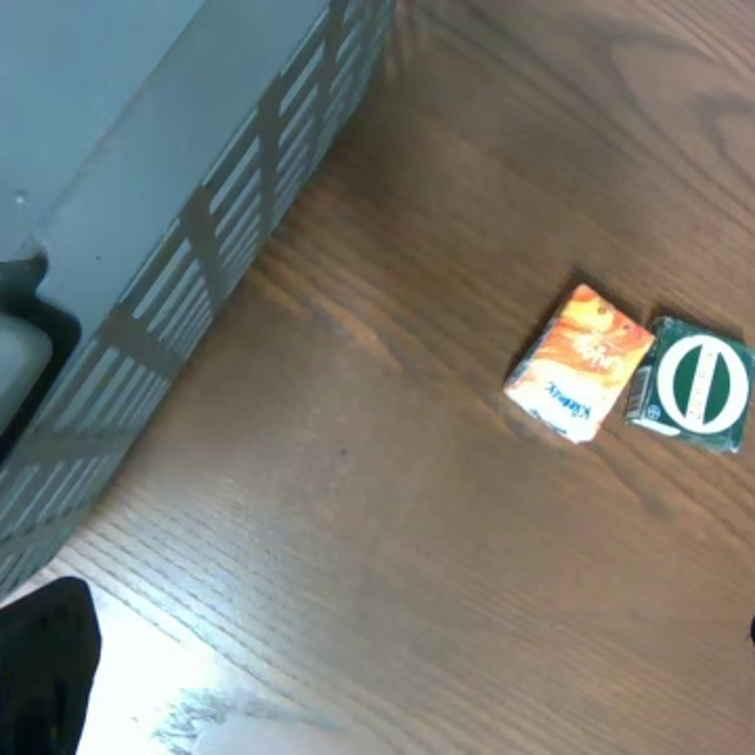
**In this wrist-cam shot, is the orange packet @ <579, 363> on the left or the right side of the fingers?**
right

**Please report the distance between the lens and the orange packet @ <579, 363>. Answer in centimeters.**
37.1 cm

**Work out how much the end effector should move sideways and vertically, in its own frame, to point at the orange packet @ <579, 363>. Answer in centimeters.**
right: 8.6 cm / down: 8.3 cm

